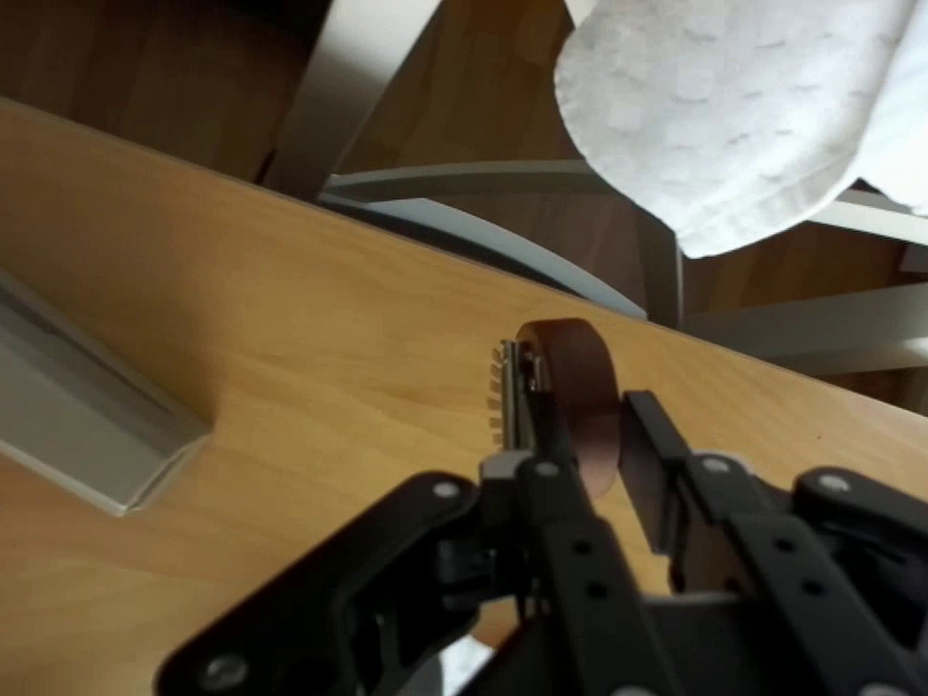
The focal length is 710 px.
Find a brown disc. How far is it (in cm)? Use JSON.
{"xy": [562, 341], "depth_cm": 17.9}
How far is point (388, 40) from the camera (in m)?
0.239
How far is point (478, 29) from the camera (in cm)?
103.5
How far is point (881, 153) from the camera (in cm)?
22.0
